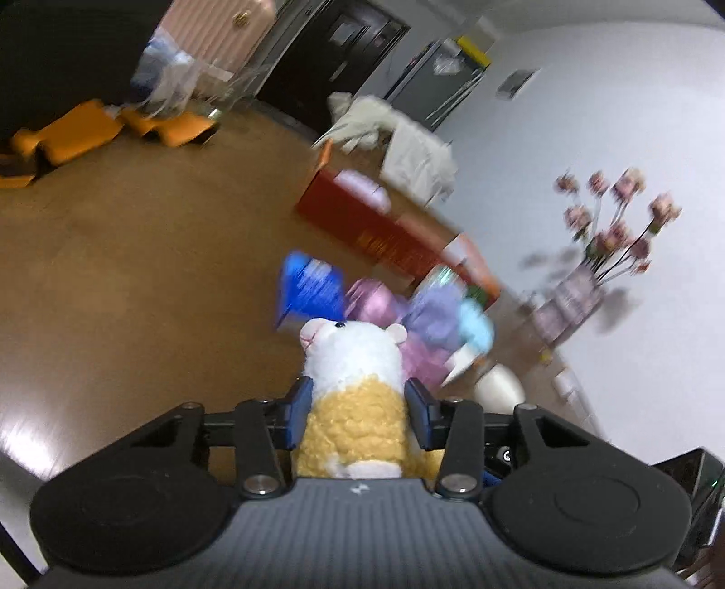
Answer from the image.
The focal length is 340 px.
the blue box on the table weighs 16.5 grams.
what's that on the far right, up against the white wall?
pinkish flowers in a vase

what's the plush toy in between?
the two gripper fingers

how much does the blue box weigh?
the blue box weighs 16.5 grams.

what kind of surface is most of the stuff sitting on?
it's all on a shiny brown tabletop.

Tell me if the purple soft toy seen at (435, 313) is farther away than the flower vase seen at (585, 272).
No

